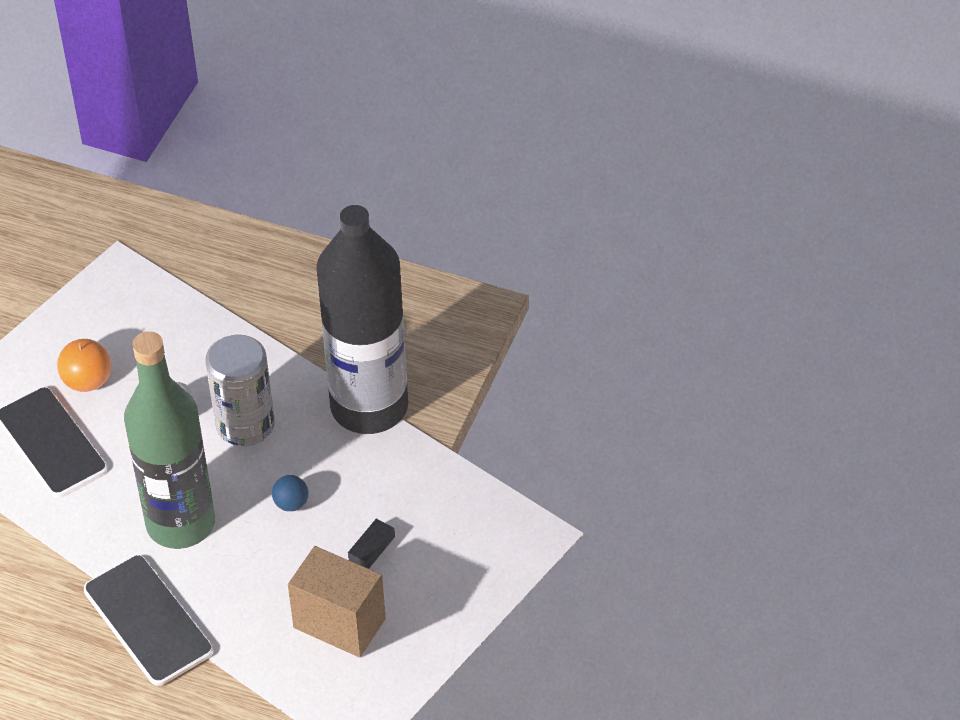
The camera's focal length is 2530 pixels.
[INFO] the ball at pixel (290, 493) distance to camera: 272 centimeters.
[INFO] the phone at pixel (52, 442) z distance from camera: 280 centimeters.
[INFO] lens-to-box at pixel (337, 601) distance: 257 centimeters.
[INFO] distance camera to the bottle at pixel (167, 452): 259 centimeters.
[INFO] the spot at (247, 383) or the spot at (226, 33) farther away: The spot at (226, 33).
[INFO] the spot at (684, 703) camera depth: 346 centimeters.
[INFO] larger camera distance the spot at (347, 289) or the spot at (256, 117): The spot at (256, 117).
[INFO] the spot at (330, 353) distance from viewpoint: 273 centimeters.
